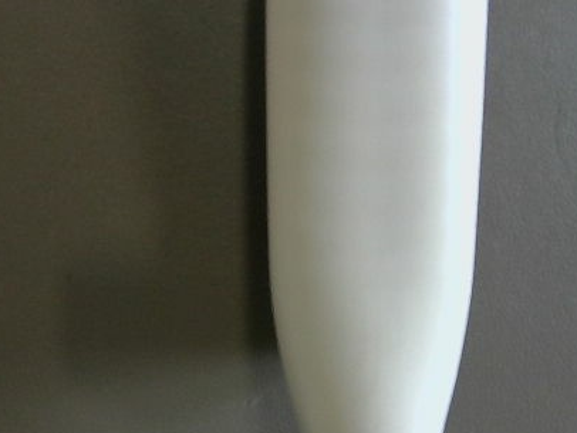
Q1. Would you say the point at 387,75 sits under 70 millimetres away from the camera?
A1. No

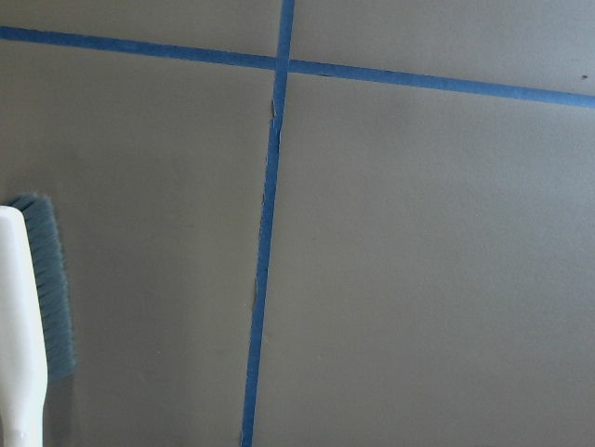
Q2. Would you say the point at 468,285 sits under 200 millimetres away from the camera?
A2. No

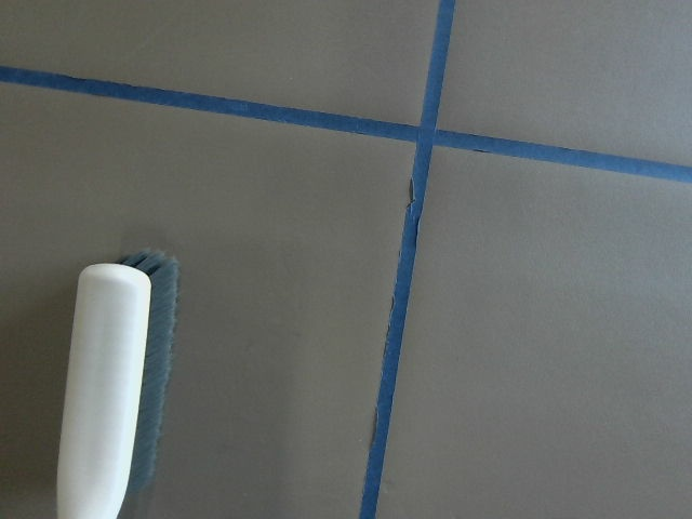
Q3. Would you say the point at 550,173 sits under 720 millimetres away from the camera?
A3. Yes

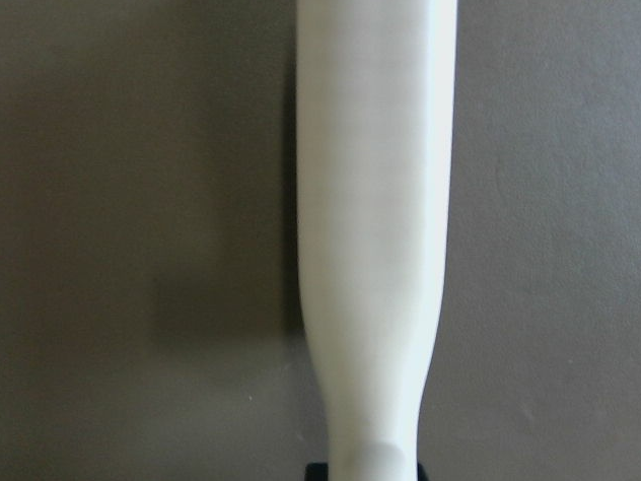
Q4. Would you say the point at 530,78 sits under 100 millimetres away from the camera?
A4. No

